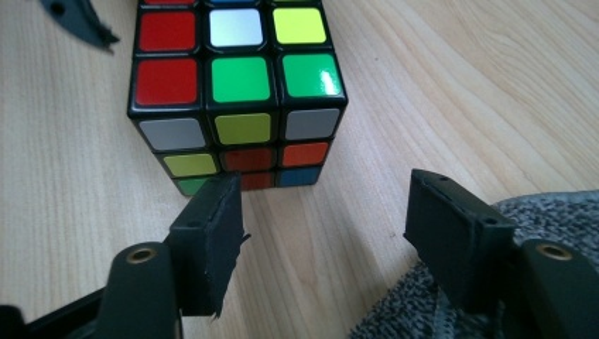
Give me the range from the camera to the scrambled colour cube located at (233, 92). 74mm.
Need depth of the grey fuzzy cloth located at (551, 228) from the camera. 99mm.
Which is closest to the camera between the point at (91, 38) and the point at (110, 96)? The point at (91, 38).
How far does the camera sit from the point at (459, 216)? 69mm.
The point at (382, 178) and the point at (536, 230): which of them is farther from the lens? The point at (382, 178).
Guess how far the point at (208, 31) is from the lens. 81mm.
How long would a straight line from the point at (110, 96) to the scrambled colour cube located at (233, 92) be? 98mm.
